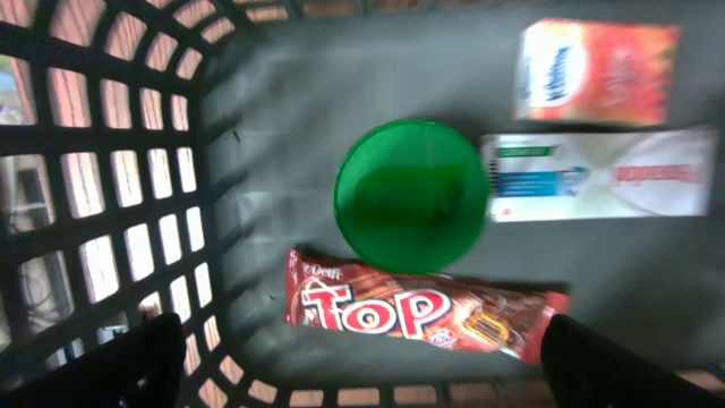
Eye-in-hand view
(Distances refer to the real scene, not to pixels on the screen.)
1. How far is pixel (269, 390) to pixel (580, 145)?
24 centimetres
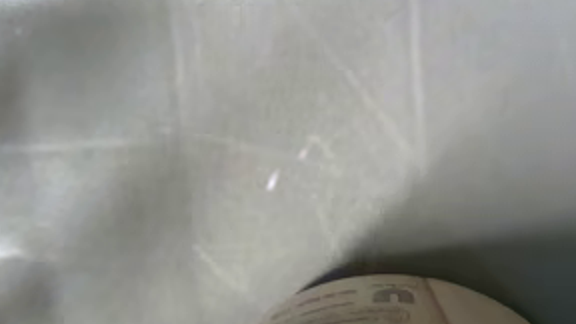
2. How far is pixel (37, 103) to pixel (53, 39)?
1 centimetre
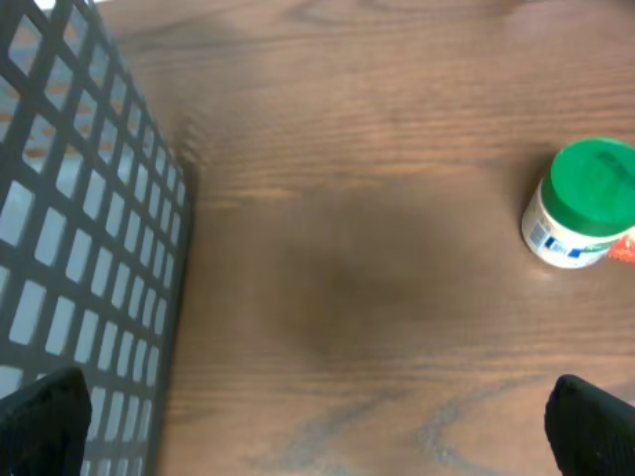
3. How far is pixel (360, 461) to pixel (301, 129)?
30 centimetres
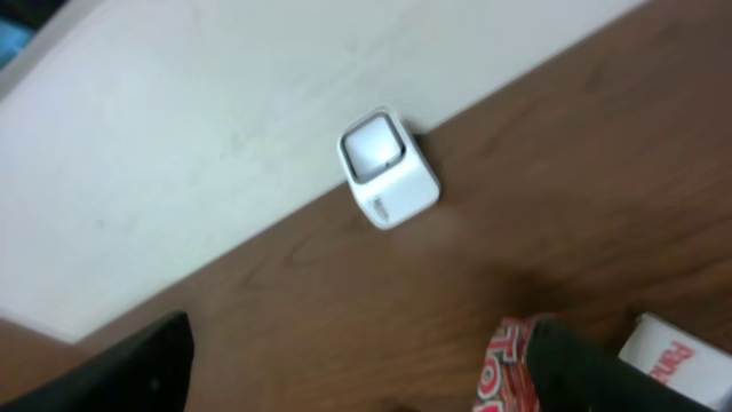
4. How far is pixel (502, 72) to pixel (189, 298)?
58 centimetres
